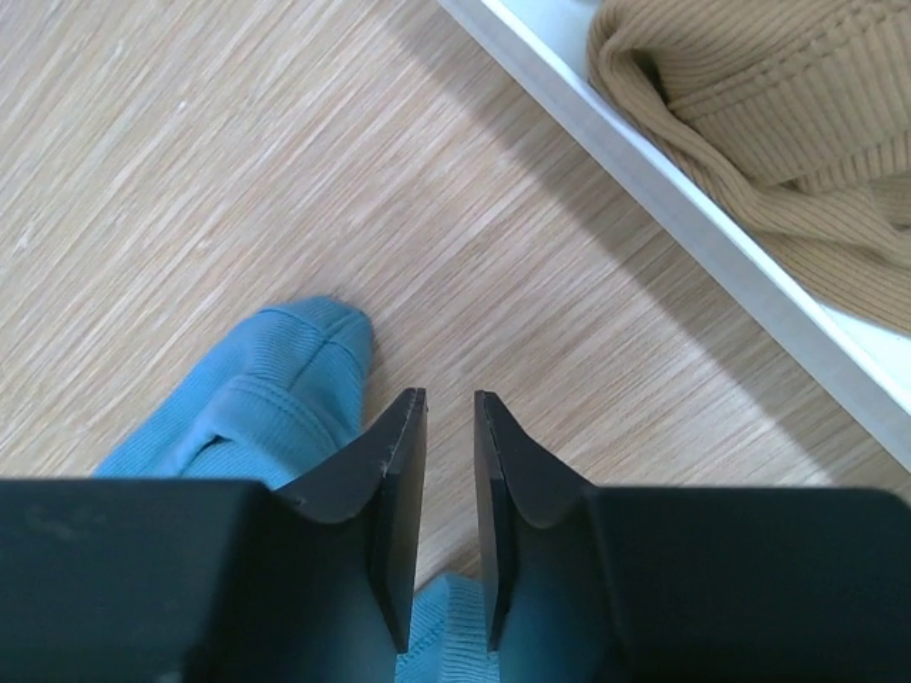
The tan cloth at <776, 100> lies ahead of the gripper tips, along the gripper axis, by 1 cm.
Centering the tool tip on the tan cloth at <776, 100> calls for a sideways translation of 6 cm to the right.
The gap from the gripper tips to the white tray at <859, 359> is around 9 cm.
